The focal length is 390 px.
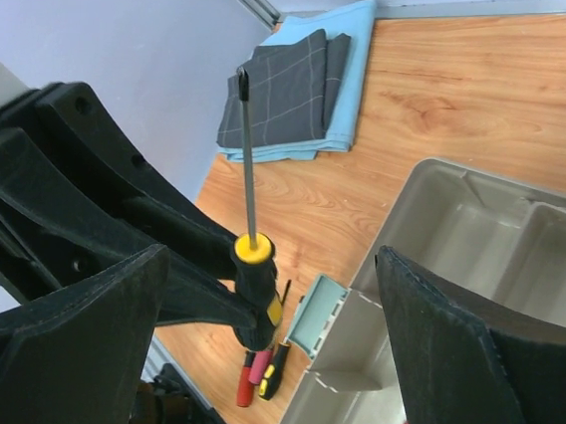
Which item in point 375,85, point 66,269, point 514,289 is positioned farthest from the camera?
point 375,85

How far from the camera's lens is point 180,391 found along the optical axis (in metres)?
0.680

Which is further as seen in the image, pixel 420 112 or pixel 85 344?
pixel 420 112

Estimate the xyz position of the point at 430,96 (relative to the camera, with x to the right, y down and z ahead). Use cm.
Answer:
(21.0, -16.5, 54.3)

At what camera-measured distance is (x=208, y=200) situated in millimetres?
810

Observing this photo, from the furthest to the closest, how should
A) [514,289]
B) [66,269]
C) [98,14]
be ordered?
[98,14], [514,289], [66,269]

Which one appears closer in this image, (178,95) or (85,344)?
(85,344)

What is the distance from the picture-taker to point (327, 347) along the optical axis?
42.2cm

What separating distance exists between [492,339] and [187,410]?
0.679 metres

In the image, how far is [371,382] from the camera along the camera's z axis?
468 mm

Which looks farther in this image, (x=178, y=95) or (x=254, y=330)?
(x=178, y=95)

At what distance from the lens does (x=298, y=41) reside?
2.315ft

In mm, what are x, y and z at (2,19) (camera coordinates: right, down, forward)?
(-429, -295, 588)

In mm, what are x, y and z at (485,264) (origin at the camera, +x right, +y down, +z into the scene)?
(229, 59, 433)

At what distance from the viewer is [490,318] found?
80 millimetres

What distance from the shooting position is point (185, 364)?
2.335ft

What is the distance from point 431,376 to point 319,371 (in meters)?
0.355

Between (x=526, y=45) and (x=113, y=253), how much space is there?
0.543 m

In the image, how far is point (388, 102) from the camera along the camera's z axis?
0.587 meters

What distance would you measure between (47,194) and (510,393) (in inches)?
5.95

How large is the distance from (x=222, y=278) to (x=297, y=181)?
0.479 meters

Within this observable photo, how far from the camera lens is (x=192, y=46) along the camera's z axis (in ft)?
2.588

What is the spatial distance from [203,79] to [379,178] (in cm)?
47.3
